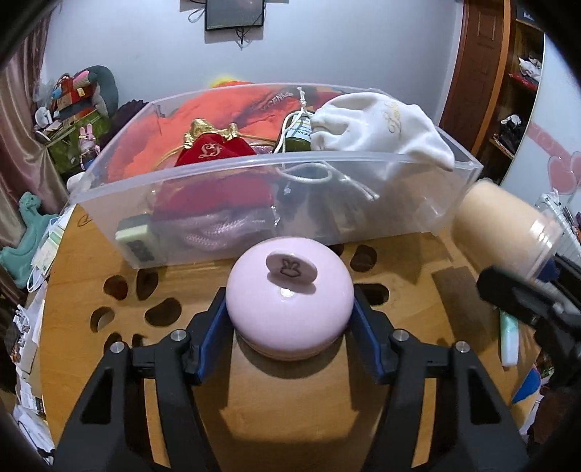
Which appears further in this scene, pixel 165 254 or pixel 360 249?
pixel 360 249

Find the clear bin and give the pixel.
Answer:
(254, 203)

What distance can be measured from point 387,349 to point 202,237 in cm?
10.8

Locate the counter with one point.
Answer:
(283, 410)

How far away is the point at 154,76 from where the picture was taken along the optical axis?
1085mm

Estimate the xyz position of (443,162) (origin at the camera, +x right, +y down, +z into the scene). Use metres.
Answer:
(0.079, -0.037, 0.092)

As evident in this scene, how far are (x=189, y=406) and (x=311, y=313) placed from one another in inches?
2.24

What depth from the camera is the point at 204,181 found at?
0.088 metres

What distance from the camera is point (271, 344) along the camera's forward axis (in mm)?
81

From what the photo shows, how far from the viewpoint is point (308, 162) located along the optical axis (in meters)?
0.090

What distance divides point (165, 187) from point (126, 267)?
0.093 metres

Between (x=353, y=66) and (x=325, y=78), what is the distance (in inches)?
10.86

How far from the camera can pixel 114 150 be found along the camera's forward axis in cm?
11.0

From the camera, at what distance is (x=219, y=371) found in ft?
0.321

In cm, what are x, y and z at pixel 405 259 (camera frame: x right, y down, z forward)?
(8.6, 1.8, 15.2)

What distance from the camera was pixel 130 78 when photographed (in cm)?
101.0

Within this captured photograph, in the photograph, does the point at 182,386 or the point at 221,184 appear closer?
the point at 182,386

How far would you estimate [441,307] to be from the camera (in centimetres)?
12.6

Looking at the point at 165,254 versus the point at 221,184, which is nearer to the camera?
the point at 221,184
